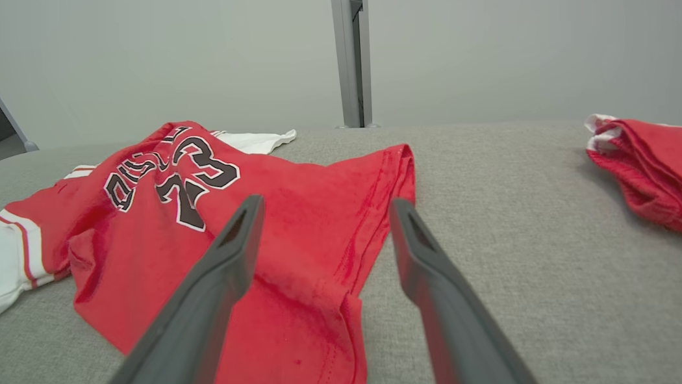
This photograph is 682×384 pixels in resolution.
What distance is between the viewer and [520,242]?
21.1cm

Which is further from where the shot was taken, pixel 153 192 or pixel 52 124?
pixel 52 124

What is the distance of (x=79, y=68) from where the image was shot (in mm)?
729

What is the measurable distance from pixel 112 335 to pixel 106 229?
0.110 meters

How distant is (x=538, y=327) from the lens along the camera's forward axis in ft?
0.541

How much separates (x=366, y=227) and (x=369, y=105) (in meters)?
0.509

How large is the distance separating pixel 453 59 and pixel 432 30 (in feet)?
0.225

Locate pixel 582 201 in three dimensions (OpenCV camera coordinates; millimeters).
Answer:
(183, 7, 240)

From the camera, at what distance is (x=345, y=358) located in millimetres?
156

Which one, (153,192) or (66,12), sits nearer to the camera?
(153,192)

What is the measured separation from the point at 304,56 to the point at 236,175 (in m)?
0.449

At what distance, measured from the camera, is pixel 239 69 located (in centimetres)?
67.3

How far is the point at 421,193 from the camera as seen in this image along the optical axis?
0.263 m

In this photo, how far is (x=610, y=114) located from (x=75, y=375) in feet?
2.751

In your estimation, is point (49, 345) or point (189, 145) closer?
point (49, 345)

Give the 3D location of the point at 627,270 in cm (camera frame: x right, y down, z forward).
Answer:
(17.0, 4.7, 18.7)

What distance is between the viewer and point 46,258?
0.701 ft

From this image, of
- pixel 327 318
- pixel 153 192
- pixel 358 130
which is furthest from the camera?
pixel 358 130

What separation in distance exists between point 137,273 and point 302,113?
559mm

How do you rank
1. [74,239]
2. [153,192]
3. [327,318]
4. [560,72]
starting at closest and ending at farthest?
[327,318] → [74,239] → [153,192] → [560,72]

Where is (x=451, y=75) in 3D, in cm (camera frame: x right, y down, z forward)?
(21.5, -22.8, 61.6)

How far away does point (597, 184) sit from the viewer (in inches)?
10.04

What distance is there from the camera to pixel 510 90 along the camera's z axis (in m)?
0.615
